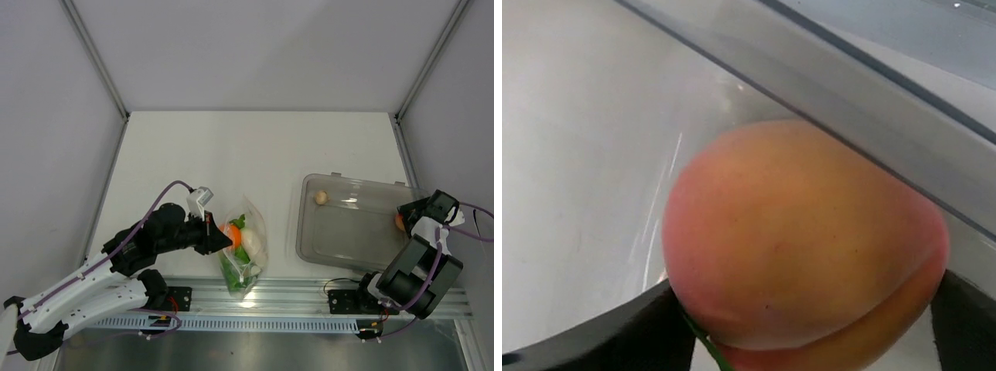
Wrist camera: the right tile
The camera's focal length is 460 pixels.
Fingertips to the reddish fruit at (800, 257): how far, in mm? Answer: Measured at the fingertips, my distance to the reddish fruit at (800, 257) is 43 millimetres.
